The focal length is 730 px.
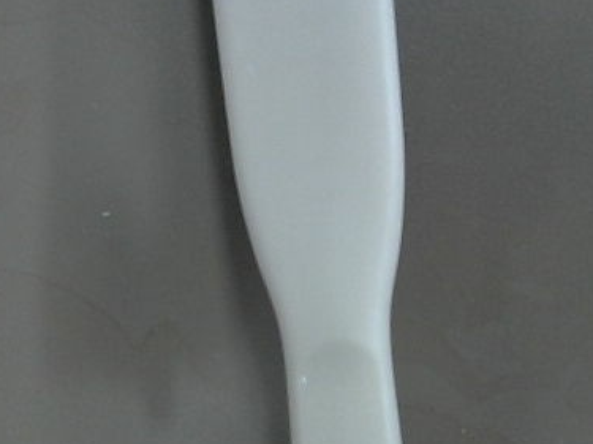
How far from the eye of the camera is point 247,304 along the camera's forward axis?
0.705 feet

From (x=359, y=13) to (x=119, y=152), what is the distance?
8.6 centimetres

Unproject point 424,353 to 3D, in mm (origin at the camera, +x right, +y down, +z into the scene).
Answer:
(38, 39, 216)

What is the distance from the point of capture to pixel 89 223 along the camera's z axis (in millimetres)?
213

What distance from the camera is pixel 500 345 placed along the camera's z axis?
0.216 meters

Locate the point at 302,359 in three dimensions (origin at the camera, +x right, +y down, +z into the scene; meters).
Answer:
(0.001, 0.032, 0.172)

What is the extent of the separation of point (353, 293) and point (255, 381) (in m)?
0.063

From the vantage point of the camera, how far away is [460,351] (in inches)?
8.52

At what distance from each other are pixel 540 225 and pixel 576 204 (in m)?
0.012

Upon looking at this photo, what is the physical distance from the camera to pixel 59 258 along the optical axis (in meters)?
0.214

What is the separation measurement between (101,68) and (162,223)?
0.048 m

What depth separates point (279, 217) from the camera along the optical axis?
0.547ft

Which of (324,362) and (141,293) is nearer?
(324,362)

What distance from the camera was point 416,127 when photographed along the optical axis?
21.1cm

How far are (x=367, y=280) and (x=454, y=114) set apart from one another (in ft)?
0.222

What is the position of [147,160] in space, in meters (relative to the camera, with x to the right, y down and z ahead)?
(-0.043, -0.018, 0.211)

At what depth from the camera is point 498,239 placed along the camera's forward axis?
0.213 metres

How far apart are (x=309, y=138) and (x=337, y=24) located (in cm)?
2.6

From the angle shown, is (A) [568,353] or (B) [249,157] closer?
(B) [249,157]

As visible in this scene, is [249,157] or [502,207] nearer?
[249,157]

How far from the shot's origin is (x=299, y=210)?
16.6 centimetres
